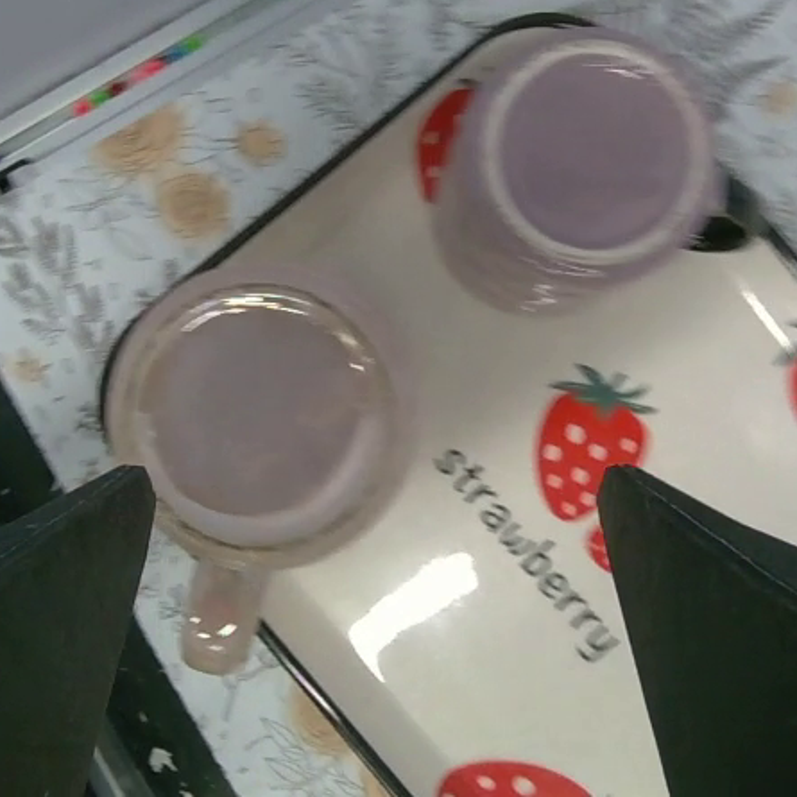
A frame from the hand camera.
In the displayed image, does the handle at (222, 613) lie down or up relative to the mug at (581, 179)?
Down

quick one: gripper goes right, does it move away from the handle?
Yes

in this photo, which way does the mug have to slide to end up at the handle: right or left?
Left

